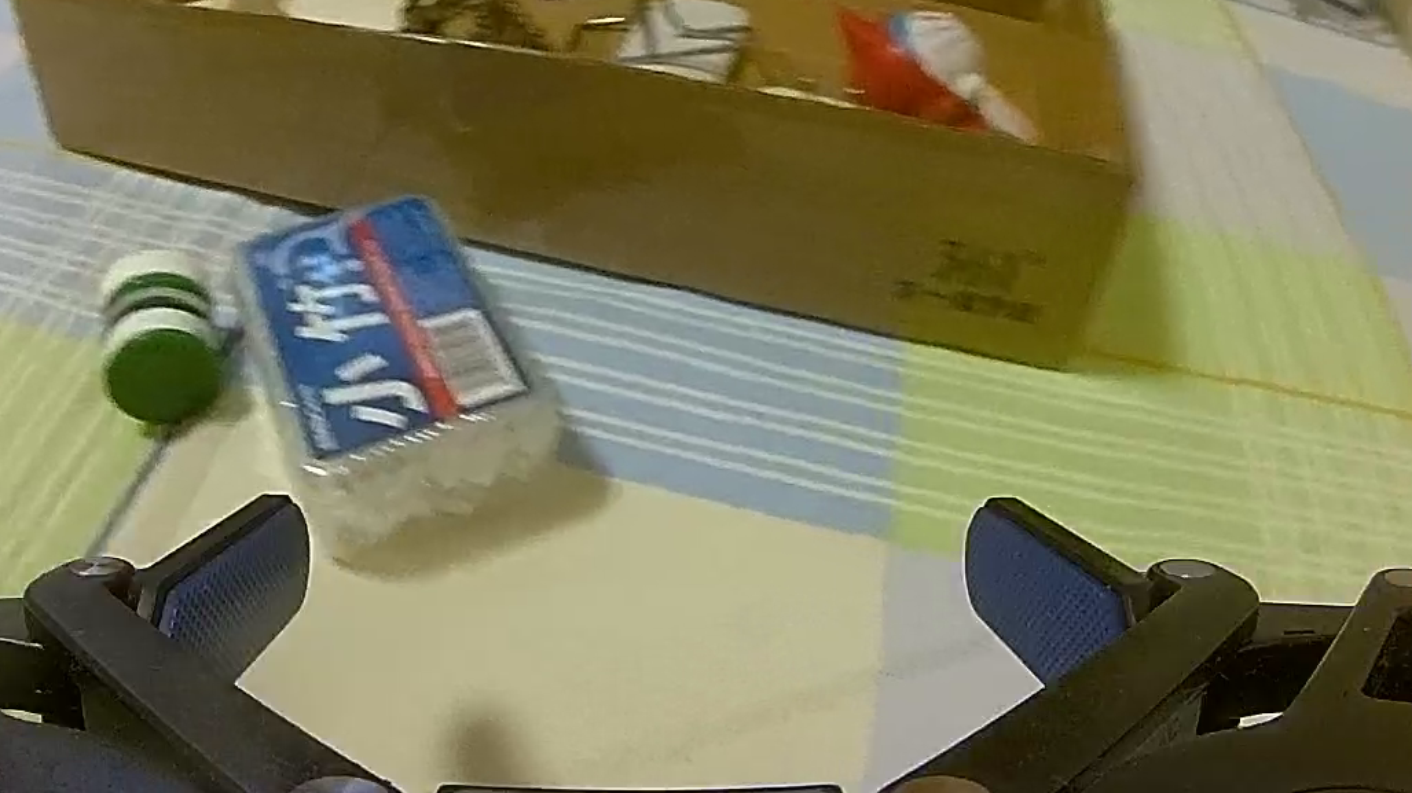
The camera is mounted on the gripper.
If something struck the green-and-white spool at pixel (161, 334) on its left as seen in the photo, would the green-and-white spool at pixel (161, 334) move toward the middle or the edge of the frame?
the middle
If the image is rotated 180 degrees, which side of the green-and-white spool at pixel (161, 334) does the blue label at pixel (388, 348) end up on: left or right?
left
Suppose a camera move to centre the blue label at pixel (388, 348) is too large. Which side of centre will the blue label at pixel (388, 348) end up on, right or left?
right
